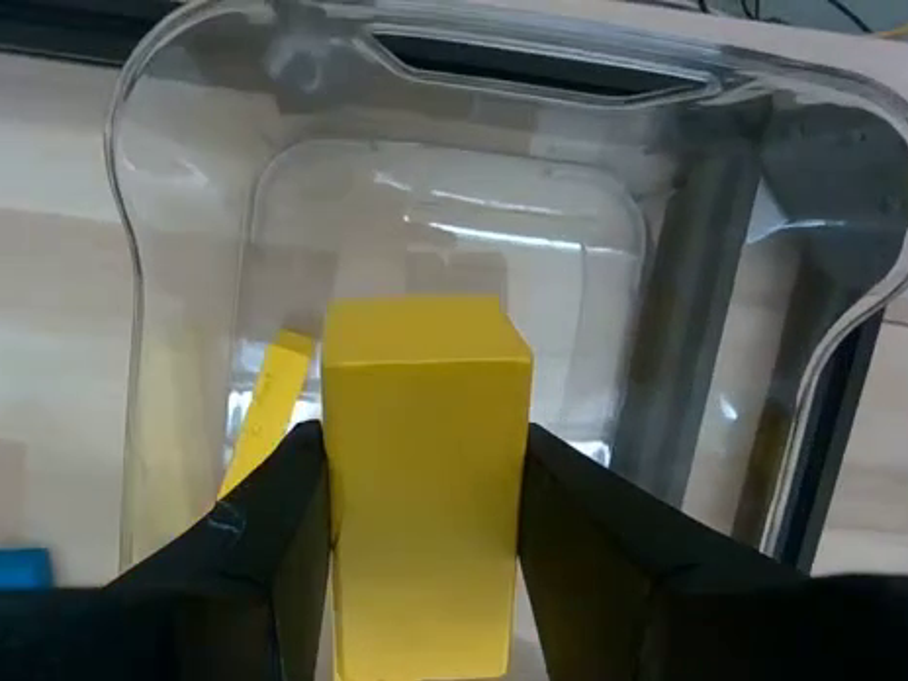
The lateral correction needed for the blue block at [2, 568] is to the left.
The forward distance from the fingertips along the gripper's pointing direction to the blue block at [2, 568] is 10.1 centimeters.
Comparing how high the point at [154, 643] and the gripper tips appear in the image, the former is lower.
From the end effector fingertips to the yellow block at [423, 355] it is 2.4 centimeters.
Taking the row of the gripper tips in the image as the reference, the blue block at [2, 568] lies below it.
